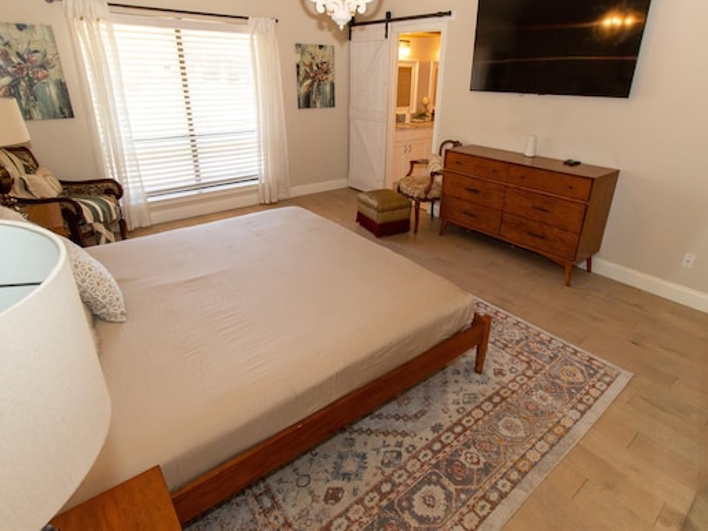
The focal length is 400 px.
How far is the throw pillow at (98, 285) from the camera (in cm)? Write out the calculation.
Opposite edges: (63, 238), (124, 321)
Actual span: about 42.8 cm
Apparent span = sqrt((124 - 63)^2 + (321 - 238)^2) = 103 px
Distance = focal length * actual span / apparent span = 400 * 42.8 / 103 = 166.2 cm
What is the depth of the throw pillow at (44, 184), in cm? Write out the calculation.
Opposite edges: (40, 165), (55, 197)
Actual span: about 28.9 cm
Apparent span = sqrt((55 - 40)^2 + (197 - 165)^2) = 35 px
Distance = focal length * actual span / apparent span = 400 * 28.9 / 35 = 330.3 cm
